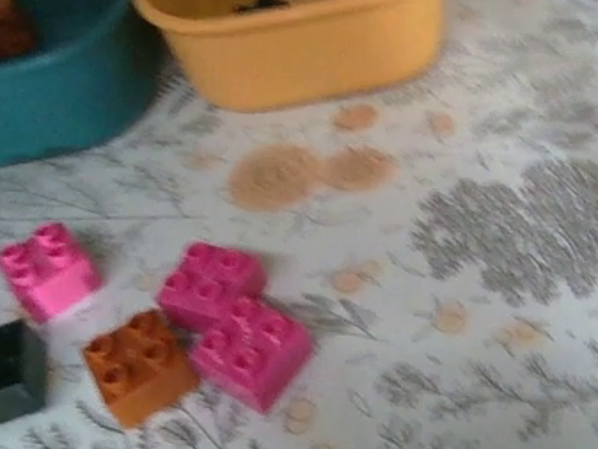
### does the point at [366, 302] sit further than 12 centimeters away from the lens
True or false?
True

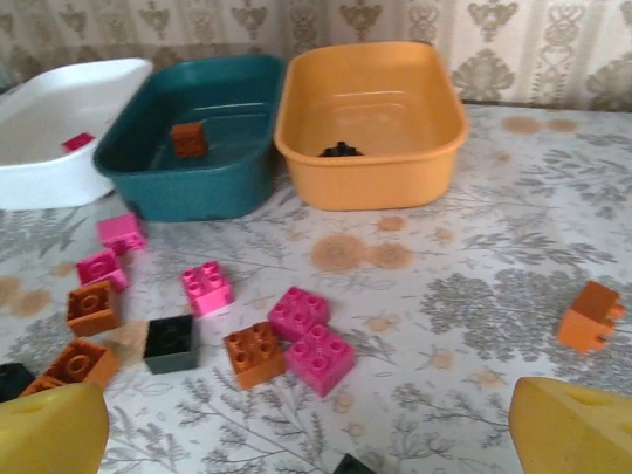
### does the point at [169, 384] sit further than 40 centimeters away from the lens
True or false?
False

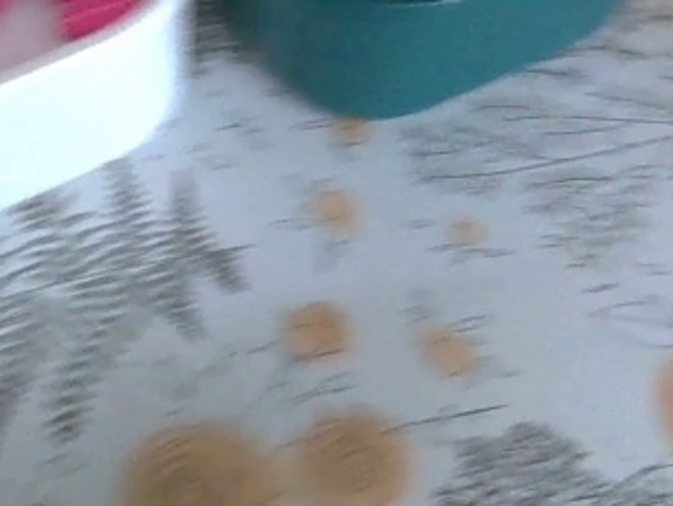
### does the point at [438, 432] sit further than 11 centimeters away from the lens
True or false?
True

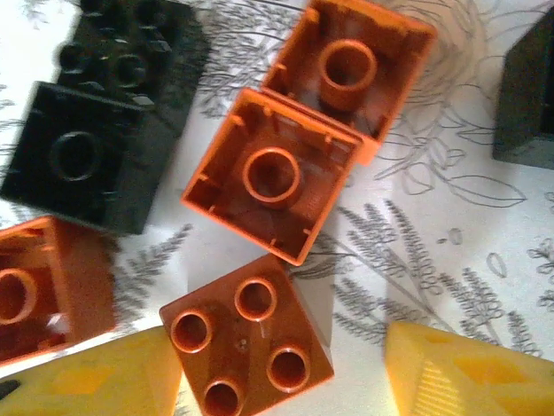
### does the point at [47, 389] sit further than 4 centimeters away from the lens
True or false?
True

